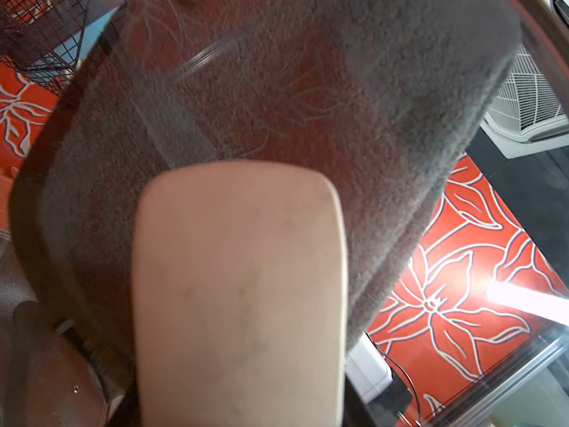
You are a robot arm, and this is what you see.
1. Which is at less depth: the surface at x=4, y=113 or the surface at x=35, y=49? Format: JSON
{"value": "surface at x=35, y=49"}
2. Say the depth of the surface at x=545, y=345. (Unit: inches) No need to be exact. Format: JSON
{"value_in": 33}
3. How far into the scene is the surface at x=568, y=93, counting from the camera (inches)? No need to be exact. Format: JSON
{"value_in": 5}
